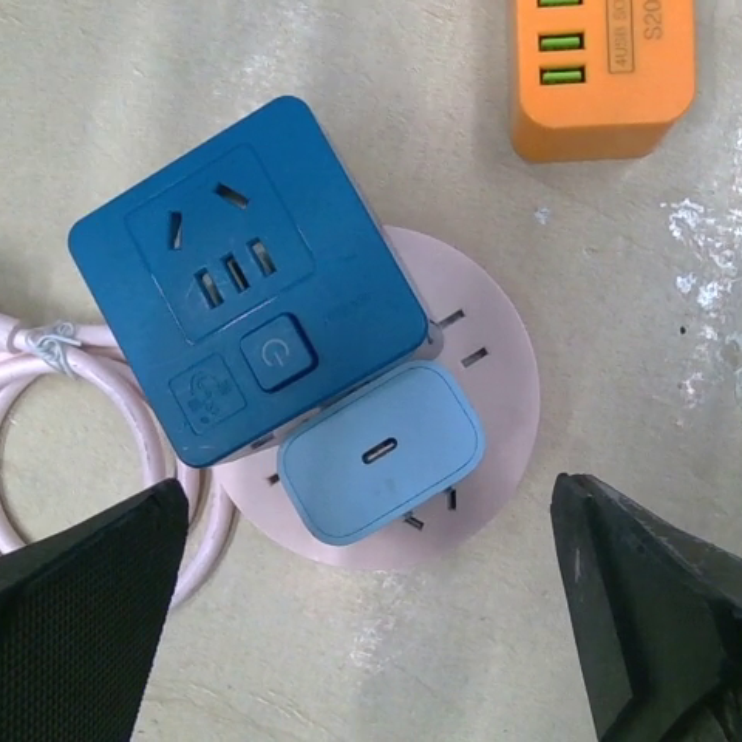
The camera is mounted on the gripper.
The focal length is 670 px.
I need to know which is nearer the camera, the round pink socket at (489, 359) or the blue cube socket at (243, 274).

blue cube socket

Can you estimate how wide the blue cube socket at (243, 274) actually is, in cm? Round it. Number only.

6

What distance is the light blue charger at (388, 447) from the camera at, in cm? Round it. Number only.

14

